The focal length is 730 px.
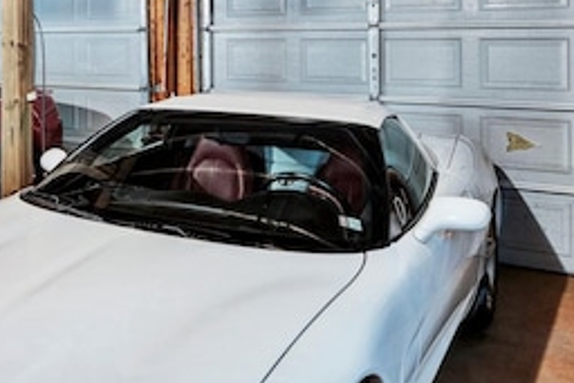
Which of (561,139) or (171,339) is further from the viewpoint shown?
(561,139)

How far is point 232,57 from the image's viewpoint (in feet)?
21.9

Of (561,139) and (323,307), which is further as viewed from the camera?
(561,139)

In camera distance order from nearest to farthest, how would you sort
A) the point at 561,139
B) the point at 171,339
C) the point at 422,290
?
the point at 171,339
the point at 422,290
the point at 561,139

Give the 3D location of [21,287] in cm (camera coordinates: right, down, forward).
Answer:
(-73, 26, 193)

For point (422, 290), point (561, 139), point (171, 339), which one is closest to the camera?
point (171, 339)

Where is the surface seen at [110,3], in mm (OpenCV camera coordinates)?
(-1819, -1938, 7265)

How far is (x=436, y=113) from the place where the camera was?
6.01 m

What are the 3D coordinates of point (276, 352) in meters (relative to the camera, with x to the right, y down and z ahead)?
(-0.03, 0.36, 1.68)

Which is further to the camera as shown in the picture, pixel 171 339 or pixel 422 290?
pixel 422 290

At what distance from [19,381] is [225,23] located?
549 centimetres

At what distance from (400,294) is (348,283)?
0.65 ft

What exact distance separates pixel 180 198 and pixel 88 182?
1.32 feet

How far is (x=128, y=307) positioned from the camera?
1.85 metres

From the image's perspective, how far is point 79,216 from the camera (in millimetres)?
2536

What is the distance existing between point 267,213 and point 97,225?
58 centimetres

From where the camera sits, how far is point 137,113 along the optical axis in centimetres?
310

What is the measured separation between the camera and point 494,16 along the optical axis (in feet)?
18.7

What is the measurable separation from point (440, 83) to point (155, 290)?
4.44 meters

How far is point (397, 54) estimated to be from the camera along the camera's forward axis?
605cm

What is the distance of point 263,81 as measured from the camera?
6.58m

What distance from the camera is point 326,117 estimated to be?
288 cm

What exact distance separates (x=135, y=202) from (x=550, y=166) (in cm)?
398
